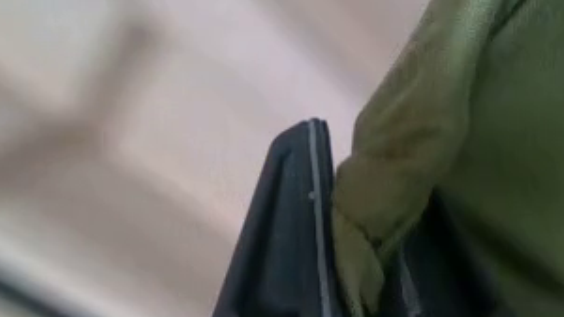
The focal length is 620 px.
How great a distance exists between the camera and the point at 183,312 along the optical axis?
542mm

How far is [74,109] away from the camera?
488 millimetres

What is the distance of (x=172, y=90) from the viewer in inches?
19.67

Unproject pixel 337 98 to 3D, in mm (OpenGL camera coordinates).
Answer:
(44, 49, -490)

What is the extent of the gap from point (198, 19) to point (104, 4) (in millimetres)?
70

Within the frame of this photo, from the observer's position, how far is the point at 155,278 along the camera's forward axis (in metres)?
0.527

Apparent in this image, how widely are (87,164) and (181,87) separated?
0.327 ft

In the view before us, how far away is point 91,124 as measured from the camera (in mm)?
497

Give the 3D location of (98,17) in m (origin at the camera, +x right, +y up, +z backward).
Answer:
(-0.137, 0.105, -0.455)

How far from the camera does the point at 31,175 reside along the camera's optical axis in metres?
0.466

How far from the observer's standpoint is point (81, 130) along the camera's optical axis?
49.5 centimetres

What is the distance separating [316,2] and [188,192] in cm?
20.0

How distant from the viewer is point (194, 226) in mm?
561

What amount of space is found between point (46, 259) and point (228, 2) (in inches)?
9.31

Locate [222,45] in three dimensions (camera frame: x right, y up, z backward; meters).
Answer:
(-0.044, 0.083, -0.448)

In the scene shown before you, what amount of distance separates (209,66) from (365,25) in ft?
0.466

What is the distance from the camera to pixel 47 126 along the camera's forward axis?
18.96 inches
